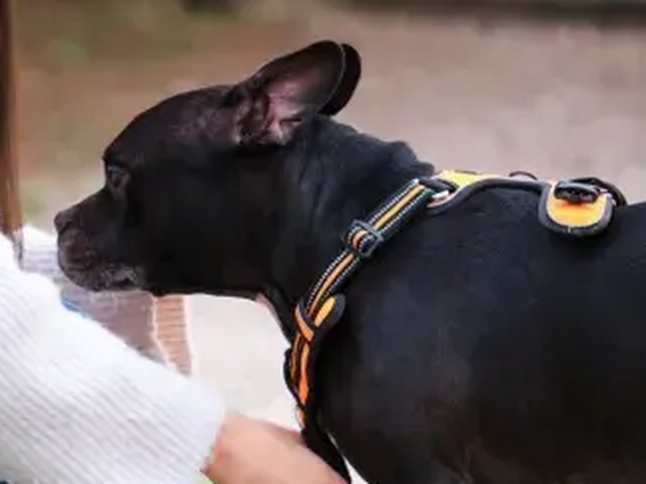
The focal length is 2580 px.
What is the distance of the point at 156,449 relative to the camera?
12.0ft

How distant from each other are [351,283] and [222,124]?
1.11 ft

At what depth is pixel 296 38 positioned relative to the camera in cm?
1471

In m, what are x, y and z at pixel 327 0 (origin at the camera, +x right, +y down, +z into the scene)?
(0.03, -1.54, 16.42)

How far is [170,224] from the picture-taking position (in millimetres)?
3931

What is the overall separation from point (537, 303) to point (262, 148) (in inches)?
20.1

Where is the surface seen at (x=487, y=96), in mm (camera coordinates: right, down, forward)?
(802, -711, 12628)

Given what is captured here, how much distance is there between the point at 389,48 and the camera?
569 inches

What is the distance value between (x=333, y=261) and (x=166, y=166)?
0.31 m

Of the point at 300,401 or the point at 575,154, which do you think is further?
the point at 575,154

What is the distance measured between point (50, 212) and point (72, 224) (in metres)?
5.85

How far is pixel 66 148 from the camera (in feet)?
38.4

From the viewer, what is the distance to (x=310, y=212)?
386cm

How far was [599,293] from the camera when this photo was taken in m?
3.60

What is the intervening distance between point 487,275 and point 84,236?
0.68 m

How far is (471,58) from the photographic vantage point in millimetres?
13951

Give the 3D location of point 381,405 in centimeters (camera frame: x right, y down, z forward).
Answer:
(8, 23, 367)

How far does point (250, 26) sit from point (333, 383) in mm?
11813

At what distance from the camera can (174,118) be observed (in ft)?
12.9
